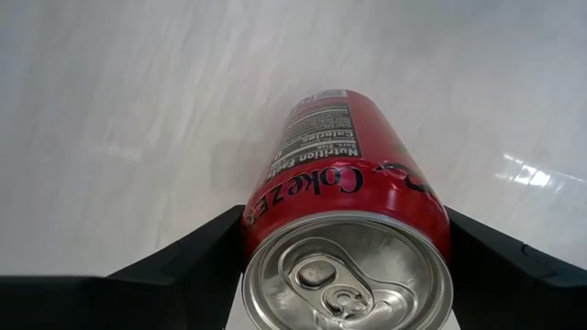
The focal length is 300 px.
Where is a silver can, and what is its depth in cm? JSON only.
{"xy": [347, 271], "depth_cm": 7.8}
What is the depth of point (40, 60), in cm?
17.0
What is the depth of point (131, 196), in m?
0.18
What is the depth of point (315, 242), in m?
0.07
